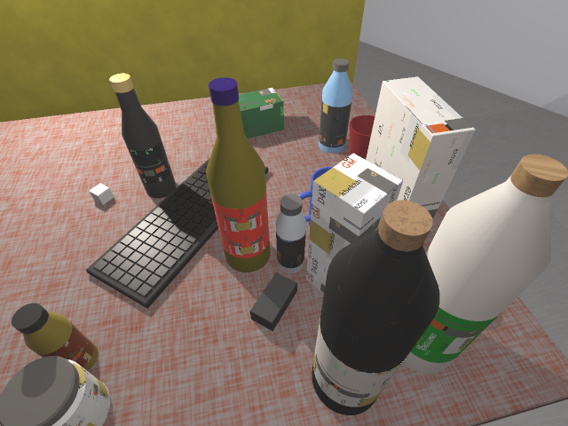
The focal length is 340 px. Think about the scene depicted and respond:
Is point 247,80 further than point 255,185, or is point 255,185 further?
point 247,80

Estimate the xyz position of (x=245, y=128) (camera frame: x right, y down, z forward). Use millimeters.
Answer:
(-89, -196, 779)

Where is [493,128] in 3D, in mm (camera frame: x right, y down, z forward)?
(1302, -528, 2102)

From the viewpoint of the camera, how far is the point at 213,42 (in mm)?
839

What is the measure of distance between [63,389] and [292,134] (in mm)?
645

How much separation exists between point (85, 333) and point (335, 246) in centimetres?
37.7

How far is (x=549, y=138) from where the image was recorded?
2.020m

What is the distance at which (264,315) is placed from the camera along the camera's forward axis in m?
0.469

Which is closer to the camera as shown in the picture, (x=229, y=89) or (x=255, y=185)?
(x=229, y=89)

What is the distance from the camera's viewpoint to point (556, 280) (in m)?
1.363

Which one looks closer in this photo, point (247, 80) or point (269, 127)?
point (269, 127)

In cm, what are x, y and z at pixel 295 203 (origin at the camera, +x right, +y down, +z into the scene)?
(1.5, -1.3, 45.5)

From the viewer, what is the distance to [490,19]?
223.3 cm

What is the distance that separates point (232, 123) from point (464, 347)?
36.4 cm

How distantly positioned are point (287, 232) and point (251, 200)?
7.5 cm

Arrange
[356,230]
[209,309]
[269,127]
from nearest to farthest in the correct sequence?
[356,230] < [209,309] < [269,127]

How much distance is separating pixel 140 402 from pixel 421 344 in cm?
35.1

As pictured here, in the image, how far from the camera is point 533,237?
25.9cm

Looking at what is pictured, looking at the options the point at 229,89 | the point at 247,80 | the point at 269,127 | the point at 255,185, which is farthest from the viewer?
the point at 247,80

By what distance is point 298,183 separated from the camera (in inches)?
27.33

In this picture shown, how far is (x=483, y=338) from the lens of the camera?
0.472 m

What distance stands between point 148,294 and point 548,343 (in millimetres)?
575

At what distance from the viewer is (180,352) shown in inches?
18.21
